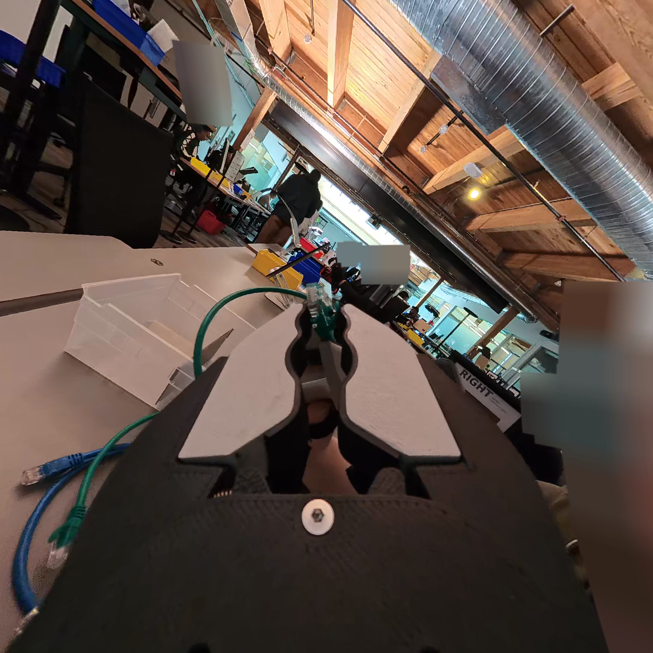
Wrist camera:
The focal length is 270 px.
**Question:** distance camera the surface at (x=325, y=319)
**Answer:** Roughly 133 millimeters.

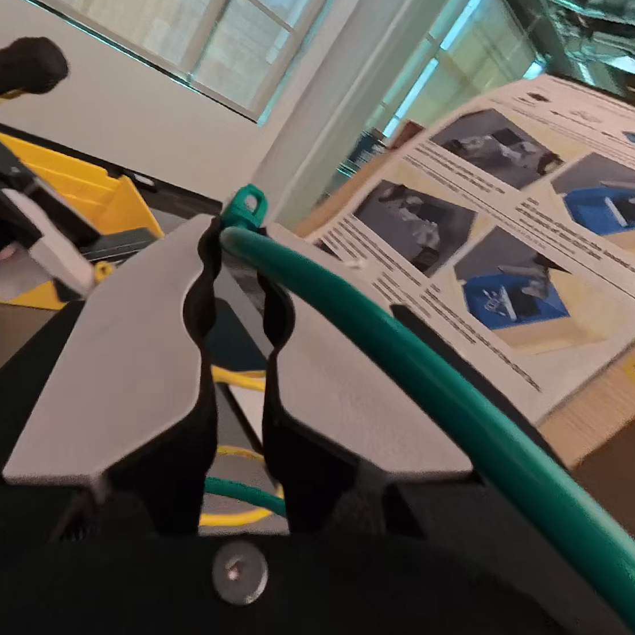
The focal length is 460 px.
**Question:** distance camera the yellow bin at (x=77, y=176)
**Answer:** Roughly 563 millimeters.

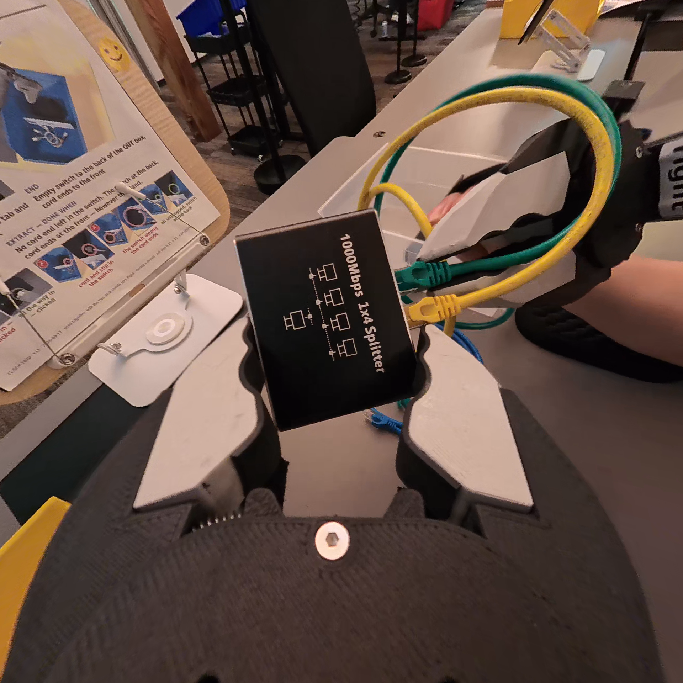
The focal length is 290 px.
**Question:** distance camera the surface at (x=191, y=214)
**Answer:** Roughly 352 millimeters.

